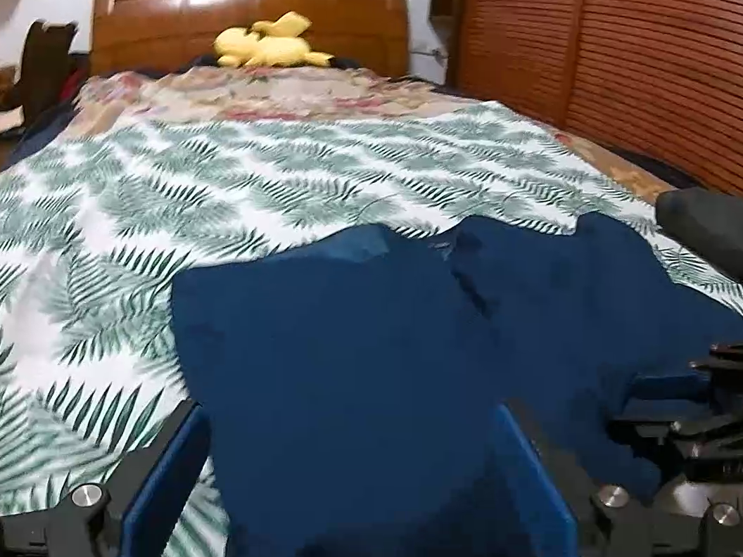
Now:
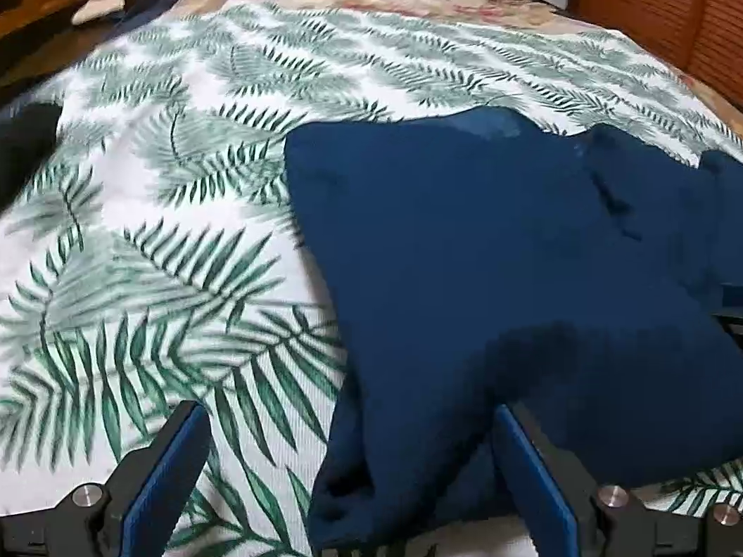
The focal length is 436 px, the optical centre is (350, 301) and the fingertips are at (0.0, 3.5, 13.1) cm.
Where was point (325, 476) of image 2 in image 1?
out of view
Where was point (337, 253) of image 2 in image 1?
[220, 405]
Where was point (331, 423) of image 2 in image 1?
out of view
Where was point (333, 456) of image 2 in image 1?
out of view
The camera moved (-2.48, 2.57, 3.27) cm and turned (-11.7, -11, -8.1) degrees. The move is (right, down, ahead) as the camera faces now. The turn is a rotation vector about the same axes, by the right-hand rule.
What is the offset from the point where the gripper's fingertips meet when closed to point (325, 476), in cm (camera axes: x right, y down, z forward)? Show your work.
In image 1: out of view, so can't triangulate
Estimated depth ≈ 12.8 cm
Right of the camera ≈ -0.8 cm
Down from the camera ≈ 5.5 cm
From the fingertips = (right, down, depth) - fingertips = (-0.8, 5.5, 12.8) - (0.0, 3.5, 13.1) = (-0.8, 2.0, -0.3) cm
Between the fingers? no
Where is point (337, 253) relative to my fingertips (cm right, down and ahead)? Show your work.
In image 1: (220, 405)
Lens distortion: too large to triangulate
Estimated depth ≈ 19.3 cm
Right of the camera = (x - centre x) · depth / focal length = (337 - 350) · 19.3 / 436 = -0.6 cm
Down from the camera = (y - centre y) · depth / focal length = (253 - 301) · 19.3 / 436 = -2.1 cm
From the fingertips = (right, down, depth) - fingertips = (-0.6, -2.1, 19.3) - (0.0, 3.5, 13.1) = (-0.6, -5.6, 6.2) cm
Between the fingers? no
